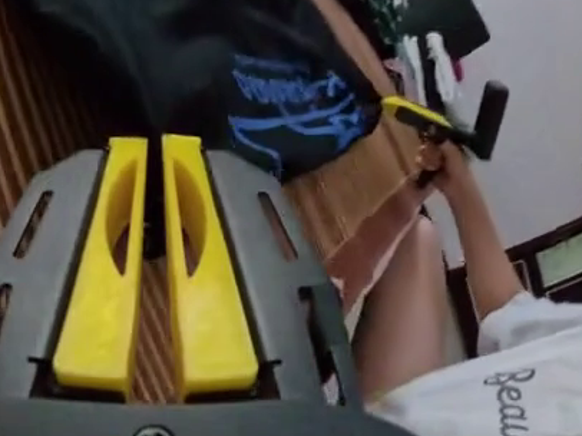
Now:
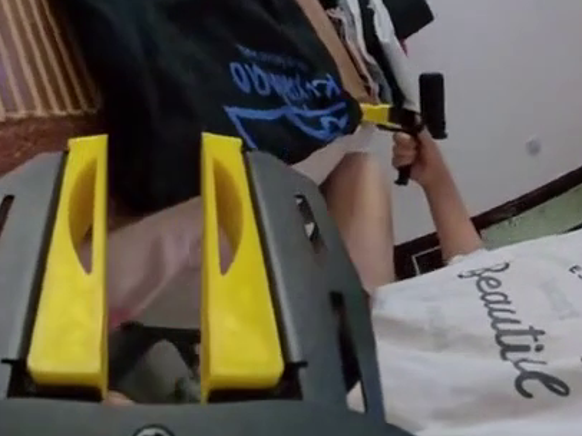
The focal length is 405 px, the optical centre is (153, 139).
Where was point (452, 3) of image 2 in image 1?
[507, 18]
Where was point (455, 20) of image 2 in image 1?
[510, 35]
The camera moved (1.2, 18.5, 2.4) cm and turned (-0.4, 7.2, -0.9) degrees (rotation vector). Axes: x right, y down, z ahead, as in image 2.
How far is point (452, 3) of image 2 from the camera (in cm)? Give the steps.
In image 1: (507, 18)
Lens distortion: too large to triangulate
Depth by eye ≈ 297.3 cm
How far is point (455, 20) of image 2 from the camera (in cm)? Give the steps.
In image 1: (510, 35)
Lens distortion: too large to triangulate
Depth by eye ≈ 299.3 cm
